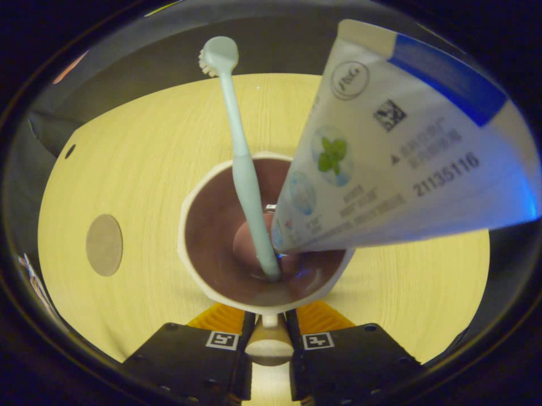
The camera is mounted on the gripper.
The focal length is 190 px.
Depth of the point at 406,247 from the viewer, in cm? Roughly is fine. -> approximately 15 cm
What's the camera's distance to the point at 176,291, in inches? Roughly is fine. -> approximately 5 in
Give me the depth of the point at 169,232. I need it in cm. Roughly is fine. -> approximately 16 cm
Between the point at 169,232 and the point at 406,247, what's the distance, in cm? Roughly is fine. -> approximately 25 cm
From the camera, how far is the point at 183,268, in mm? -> approximately 147 mm
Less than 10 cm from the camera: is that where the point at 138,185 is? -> no
